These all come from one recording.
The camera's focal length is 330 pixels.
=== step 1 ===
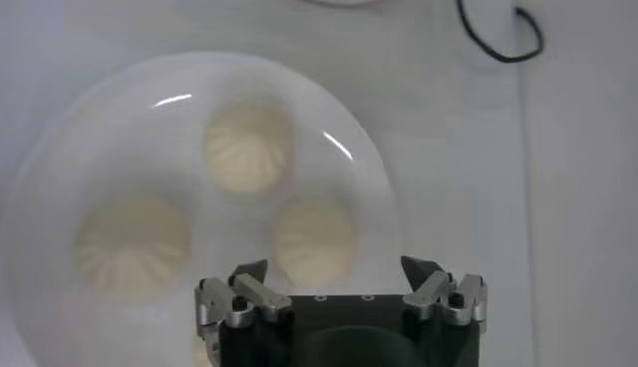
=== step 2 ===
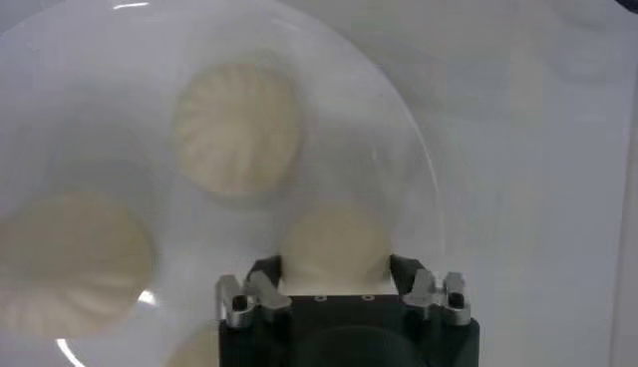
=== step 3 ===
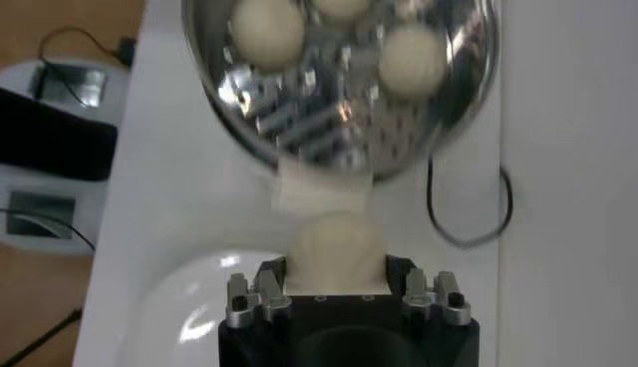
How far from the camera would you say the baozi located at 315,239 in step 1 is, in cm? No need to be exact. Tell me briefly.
33 centimeters from the camera.
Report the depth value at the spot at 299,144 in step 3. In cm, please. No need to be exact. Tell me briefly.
35 centimeters, roughly.
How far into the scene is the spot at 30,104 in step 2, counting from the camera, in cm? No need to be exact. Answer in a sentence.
The camera is 18 centimeters from the spot at 30,104 in step 2.
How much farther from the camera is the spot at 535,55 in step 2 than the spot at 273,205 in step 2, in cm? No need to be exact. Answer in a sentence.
It's 6 centimeters deeper.
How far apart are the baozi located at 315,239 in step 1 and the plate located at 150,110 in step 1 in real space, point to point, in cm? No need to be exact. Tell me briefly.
19 centimeters or so.
